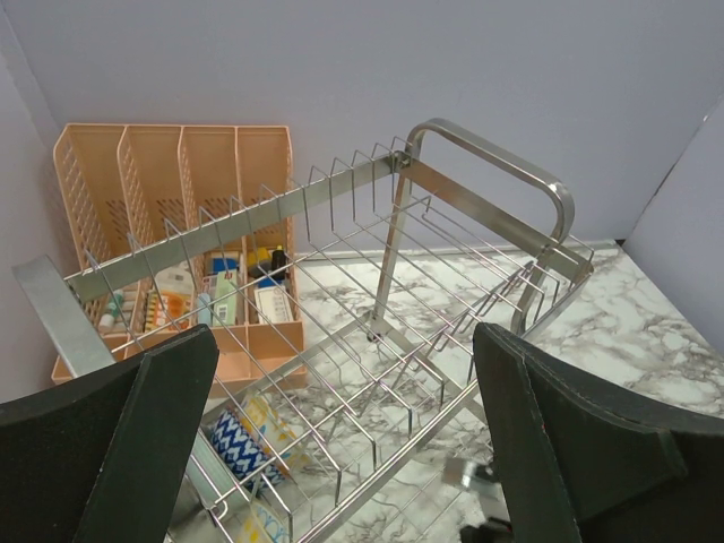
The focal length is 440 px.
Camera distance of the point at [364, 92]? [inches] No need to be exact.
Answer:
about 28 in
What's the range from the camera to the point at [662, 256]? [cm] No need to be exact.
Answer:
about 101 cm
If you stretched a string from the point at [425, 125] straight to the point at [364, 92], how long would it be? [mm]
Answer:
about 291 mm
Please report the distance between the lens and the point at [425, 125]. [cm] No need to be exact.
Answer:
about 47 cm
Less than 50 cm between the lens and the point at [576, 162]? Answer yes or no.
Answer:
no
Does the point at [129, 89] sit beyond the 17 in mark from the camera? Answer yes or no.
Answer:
yes
